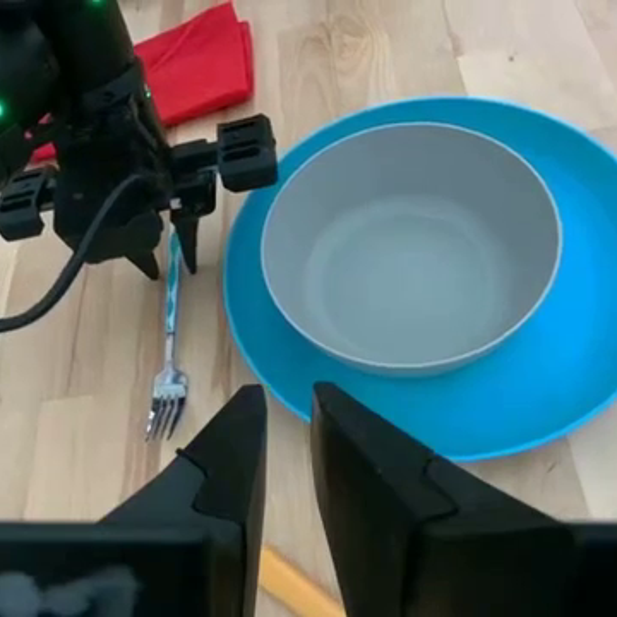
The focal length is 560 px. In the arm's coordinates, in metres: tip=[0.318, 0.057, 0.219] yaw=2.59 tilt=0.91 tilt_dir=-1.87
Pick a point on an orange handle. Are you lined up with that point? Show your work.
Orange handle: pixel (285, 581)
Spot straight below the gripper: (375, 542)
Gap right in the image ≈ -0.048 m
Gap up in the image ≈ -0.019 m
Image right, in the arm's axes = (cos(yaw), sin(yaw)) = (cos(2.59), sin(2.59)) = (-0.852, 0.524)
Image up, in the arm's axes = (-sin(yaw), cos(yaw)) = (-0.524, -0.852)
Move = gap right * image right + gap up * image up = -0.048 * (-0.852, 0.524) + (-0.019) * (-0.524, -0.852) = (0.051, -0.009) m
Goal = tip + move = (0.318, 0.057) + (0.051, -0.009) = (0.369, 0.048) m
Distance to move = sqrt(0.051^2 + (-0.009)^2) = 0.052 m
Lined up (within 0.02 m)? 0.052 >= 0.02, so no
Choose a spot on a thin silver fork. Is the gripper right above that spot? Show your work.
Thin silver fork: pixel (170, 384)
Spot straight below the gripper: (375, 542)
Gap right in the image ≈ -0.121 m
Gap up in the image ≈ 0.101 m
Image right, in the arm's axes = (cos(yaw), sin(yaw)) = (cos(2.59), sin(2.59)) = (-0.852, 0.524)
Image up, in the arm's axes = (-sin(yaw), cos(yaw)) = (-0.524, -0.852)
Move = gap right * image right + gap up * image up = -0.121 * (-0.852, 0.524) + 0.101 * (-0.524, -0.852) = (0.050, -0.149) m
Goal = tip + move = (0.318, 0.057) + (0.050, -0.149) = (0.368, -0.092) m
Distance to move = sqrt(0.050^2 + (-0.149)^2) = 0.157 m
Lined up (within 0.02 m)? 0.157 >= 0.02, so no
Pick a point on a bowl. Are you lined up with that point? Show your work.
Bowl: pixel (410, 242)
Spot straight below the gripper: (375, 542)
Gap right in the image ≈ 0.044 m
Gap up in the image ≈ 0.180 m
Image right, in the arm's axes = (cos(yaw), sin(yaw)) = (cos(2.59), sin(2.59)) = (-0.852, 0.524)
Image up, in the arm's axes = (-sin(yaw), cos(yaw)) = (-0.524, -0.852)
Move = gap right * image right + gap up * image up = 0.044 * (-0.852, 0.524) + 0.180 * (-0.524, -0.852) = (-0.132, -0.130) m
Goal = tip + move = (0.318, 0.057) + (-0.132, -0.130) = (0.186, -0.073) m
Distance to move = sqrt((-0.132)^2 + (-0.130)^2) = 0.185 m
Lined up (within 0.02 m)? 0.185 >= 0.02, so no
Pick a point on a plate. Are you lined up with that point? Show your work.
Plate: pixel (487, 410)
Spot straight below the gripper: (375, 542)
Gap right in the image ≈ 0.068 m
Gap up in the image ≈ 0.063 m
Image right, in the arm's axes = (cos(yaw), sin(yaw)) = (cos(2.59), sin(2.59)) = (-0.852, 0.524)
Image up, in the arm's axes = (-sin(yaw), cos(yaw)) = (-0.524, -0.852)
Move = gap right * image right + gap up * image up = 0.068 * (-0.852, 0.524) + 0.063 * (-0.524, -0.852) = (-0.091, -0.018) m
Goal = tip + move = (0.318, 0.057) + (-0.091, -0.018) = (0.227, 0.039) m
Distance to move = sqrt((-0.091)^2 + (-0.018)^2) = 0.093 m
Lined up (within 0.02 m)? 0.093 >= 0.02, so no
